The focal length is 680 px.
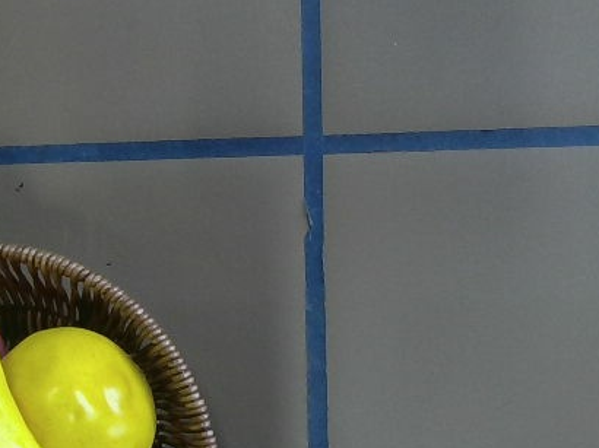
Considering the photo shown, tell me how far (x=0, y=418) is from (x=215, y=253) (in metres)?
0.133

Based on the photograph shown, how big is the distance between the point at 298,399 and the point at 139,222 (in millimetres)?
124

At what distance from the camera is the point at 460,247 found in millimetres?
347

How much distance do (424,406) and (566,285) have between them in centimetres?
9.3

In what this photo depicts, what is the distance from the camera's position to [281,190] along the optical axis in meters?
0.352

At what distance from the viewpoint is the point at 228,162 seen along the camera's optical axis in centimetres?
35.4

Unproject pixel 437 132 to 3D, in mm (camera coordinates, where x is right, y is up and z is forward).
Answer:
(71, 47, 348)

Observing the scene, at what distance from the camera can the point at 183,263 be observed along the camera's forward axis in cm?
35.5

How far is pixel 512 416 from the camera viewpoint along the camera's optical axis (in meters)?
0.346

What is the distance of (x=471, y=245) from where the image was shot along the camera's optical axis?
13.65 inches

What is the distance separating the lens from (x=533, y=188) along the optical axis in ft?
1.131

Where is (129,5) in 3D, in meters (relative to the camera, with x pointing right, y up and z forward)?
(-0.092, 0.119, 0.358)

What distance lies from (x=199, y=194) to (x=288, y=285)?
6.7 centimetres

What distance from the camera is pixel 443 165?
1.139 ft

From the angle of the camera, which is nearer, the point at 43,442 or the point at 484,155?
the point at 43,442

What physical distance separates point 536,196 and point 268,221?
0.136 meters

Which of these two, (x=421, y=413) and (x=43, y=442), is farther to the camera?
(x=421, y=413)

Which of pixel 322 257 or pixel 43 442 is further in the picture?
pixel 322 257

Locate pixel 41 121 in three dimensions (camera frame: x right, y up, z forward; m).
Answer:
(-0.140, 0.056, 0.361)

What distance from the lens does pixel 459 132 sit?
347 mm

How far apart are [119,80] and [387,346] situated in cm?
19.9
